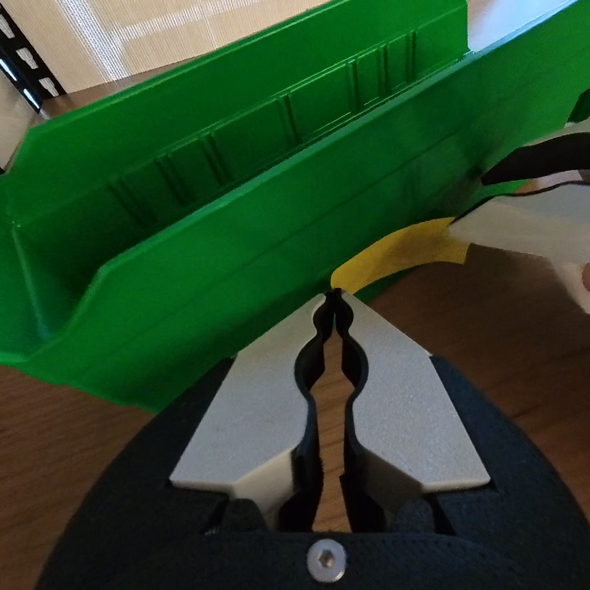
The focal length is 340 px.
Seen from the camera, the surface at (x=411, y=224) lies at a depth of 15.7 cm.
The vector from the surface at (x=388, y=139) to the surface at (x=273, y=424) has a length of 9.9 cm.
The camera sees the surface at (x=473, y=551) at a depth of 4.4 cm.
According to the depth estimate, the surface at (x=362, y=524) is 12.1 cm from the camera.
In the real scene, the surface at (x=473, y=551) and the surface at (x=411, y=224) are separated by 13.6 cm, point to point.
